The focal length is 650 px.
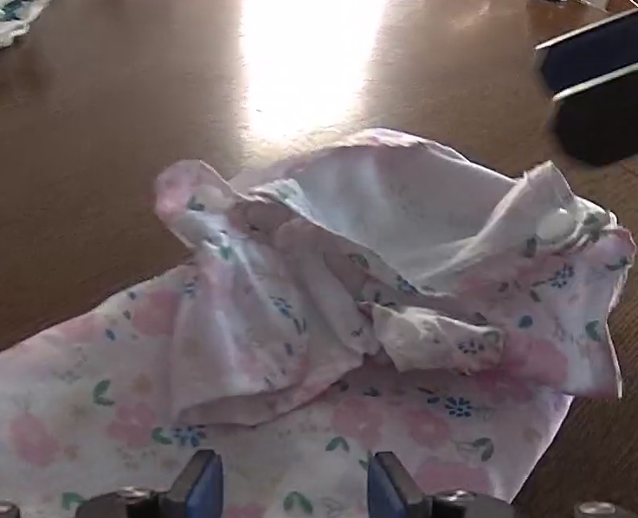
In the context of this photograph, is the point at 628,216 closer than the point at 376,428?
No

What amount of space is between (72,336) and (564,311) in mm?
153

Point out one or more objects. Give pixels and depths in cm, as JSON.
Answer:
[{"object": "pink floral garment", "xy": [298, 374], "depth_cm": 19.1}, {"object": "brown table", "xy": [38, 175], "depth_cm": 29.7}]

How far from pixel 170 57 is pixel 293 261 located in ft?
0.877

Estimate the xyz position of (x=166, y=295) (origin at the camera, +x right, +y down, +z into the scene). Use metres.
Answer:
(-0.050, 0.012, 0.209)

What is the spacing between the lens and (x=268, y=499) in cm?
16.9

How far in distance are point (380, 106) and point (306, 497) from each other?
10.58 inches

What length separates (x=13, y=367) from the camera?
0.577 feet

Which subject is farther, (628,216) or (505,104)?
(505,104)

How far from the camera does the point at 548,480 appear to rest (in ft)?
0.639

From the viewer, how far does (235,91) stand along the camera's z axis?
381mm

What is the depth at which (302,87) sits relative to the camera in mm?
392

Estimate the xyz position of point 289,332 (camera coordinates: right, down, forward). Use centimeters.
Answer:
(-0.9, 2.2, 19.3)

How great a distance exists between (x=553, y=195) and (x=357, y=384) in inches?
3.40

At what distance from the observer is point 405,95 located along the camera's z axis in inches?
15.78

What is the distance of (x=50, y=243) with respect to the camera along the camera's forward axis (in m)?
0.258

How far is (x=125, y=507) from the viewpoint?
0.311 ft

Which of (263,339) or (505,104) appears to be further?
(505,104)
